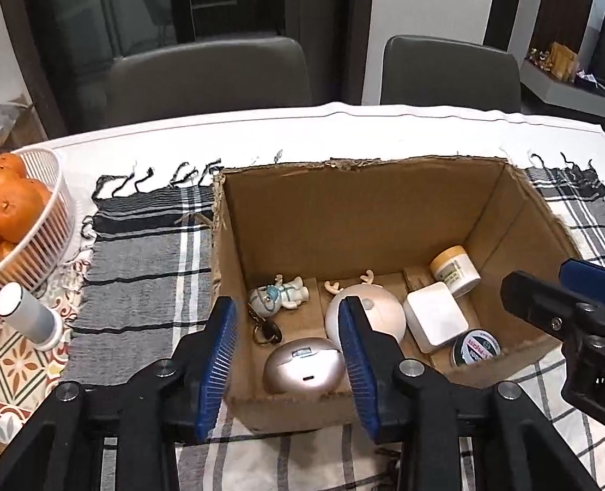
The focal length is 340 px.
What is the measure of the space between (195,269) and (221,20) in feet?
10.123

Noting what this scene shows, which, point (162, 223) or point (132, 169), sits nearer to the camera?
point (162, 223)

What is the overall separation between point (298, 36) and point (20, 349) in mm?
1565

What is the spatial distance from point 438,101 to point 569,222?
359mm

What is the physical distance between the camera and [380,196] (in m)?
0.242

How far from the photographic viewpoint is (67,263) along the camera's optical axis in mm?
330

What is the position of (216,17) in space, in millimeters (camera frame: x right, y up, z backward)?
(-779, 2086, -2485)

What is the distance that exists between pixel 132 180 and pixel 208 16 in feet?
9.595

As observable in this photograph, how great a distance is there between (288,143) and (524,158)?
16.33 inches

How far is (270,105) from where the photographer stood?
1.790 ft

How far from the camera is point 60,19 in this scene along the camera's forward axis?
2.998 ft

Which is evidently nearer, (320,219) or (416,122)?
(320,219)

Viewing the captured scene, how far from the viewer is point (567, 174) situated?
467mm

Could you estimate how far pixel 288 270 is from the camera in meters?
0.299

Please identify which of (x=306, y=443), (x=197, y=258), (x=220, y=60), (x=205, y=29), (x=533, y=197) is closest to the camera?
(x=533, y=197)

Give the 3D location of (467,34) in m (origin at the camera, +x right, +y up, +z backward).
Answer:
(0.767, 0.936, -1.158)

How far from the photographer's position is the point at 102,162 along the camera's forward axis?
0.449 m

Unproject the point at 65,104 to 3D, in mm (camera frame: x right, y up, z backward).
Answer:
(-1187, 690, -1257)

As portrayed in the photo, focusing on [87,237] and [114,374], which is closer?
[114,374]

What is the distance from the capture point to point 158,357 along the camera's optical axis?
0.276 m

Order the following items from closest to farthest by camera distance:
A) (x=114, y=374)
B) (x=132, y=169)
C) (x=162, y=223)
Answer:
(x=114, y=374) → (x=162, y=223) → (x=132, y=169)

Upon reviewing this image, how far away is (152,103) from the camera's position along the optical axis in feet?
1.684

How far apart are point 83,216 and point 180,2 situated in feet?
3.731
